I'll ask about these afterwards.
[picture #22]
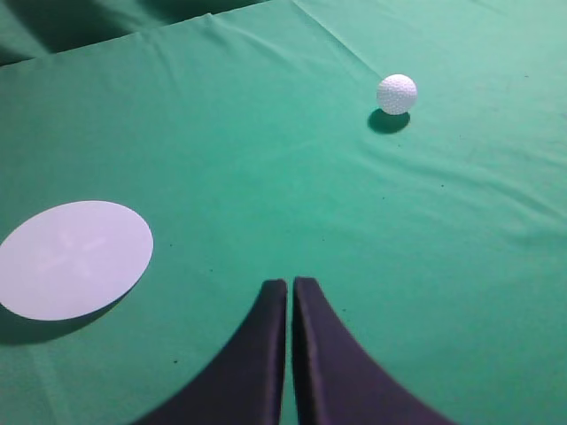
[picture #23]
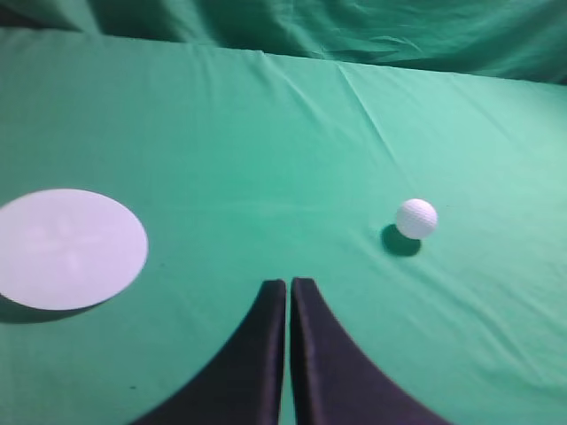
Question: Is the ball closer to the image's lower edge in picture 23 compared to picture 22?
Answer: yes

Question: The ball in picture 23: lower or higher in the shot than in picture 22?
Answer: lower

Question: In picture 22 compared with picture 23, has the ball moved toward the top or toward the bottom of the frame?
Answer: toward the top

